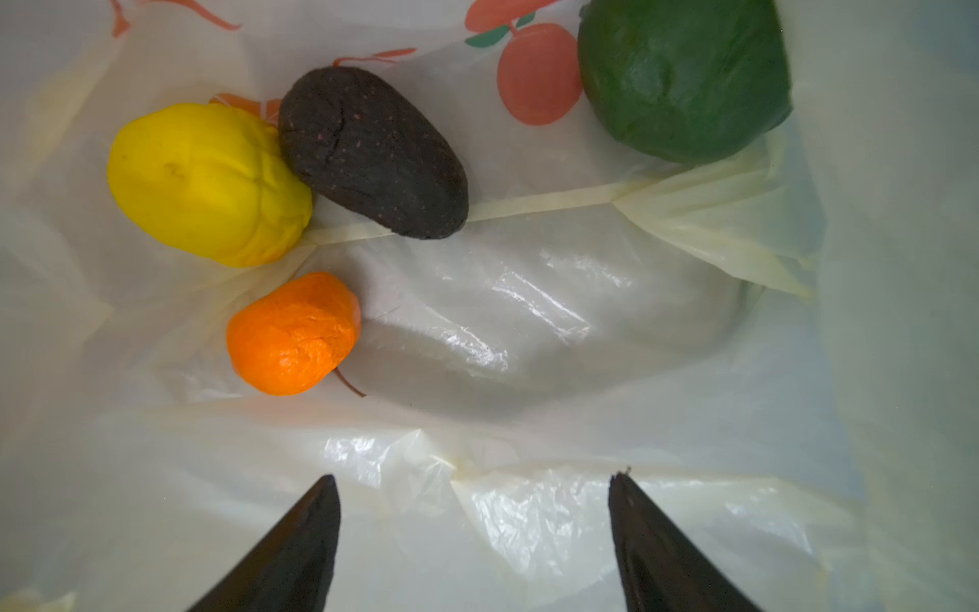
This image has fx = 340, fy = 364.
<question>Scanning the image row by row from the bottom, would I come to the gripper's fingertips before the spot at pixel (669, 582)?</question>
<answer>no</answer>
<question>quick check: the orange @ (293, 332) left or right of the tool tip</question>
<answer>left</answer>
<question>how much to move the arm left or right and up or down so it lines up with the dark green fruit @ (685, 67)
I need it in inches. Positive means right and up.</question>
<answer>+2.9, +4.0</answer>
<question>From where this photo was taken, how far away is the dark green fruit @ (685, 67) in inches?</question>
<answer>4.6</answer>
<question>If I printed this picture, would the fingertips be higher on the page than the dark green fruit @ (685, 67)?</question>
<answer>no</answer>
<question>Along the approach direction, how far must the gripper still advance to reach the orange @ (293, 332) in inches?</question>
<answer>2.7</answer>
